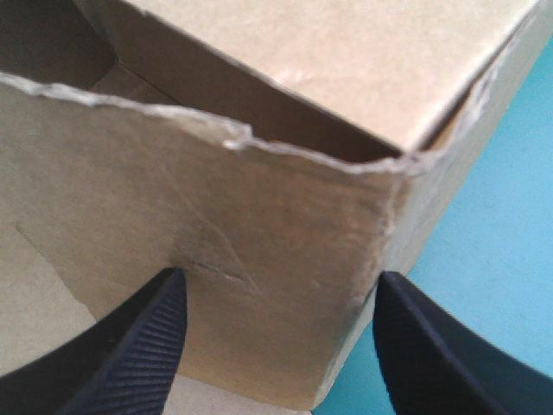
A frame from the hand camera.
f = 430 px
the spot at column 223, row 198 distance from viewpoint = 9.3 centimeters
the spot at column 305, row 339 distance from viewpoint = 13.2 centimeters
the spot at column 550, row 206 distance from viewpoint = 25.7 centimeters
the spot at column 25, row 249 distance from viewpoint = 29.1 centimeters
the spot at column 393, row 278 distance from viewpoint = 11.2 centimeters
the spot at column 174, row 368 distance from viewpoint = 11.3 centimeters
